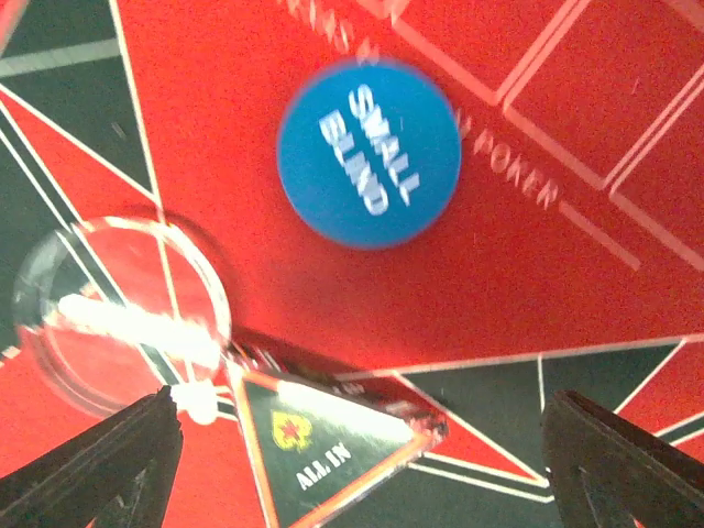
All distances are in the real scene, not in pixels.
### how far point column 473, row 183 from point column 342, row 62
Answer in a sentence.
The Euclidean distance from point column 473, row 183 to point column 342, row 62 measures 4.7 centimetres.

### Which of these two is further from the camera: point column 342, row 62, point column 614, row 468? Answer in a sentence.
In this photo, of point column 342, row 62 and point column 614, row 468, the more distant one is point column 342, row 62.

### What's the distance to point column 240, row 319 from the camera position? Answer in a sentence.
In camera coordinates, point column 240, row 319 has a depth of 12.7 centimetres.

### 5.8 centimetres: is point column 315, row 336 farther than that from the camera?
Yes

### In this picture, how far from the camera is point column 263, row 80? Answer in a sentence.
The distance from the camera to point column 263, row 80 is 11.4 centimetres.

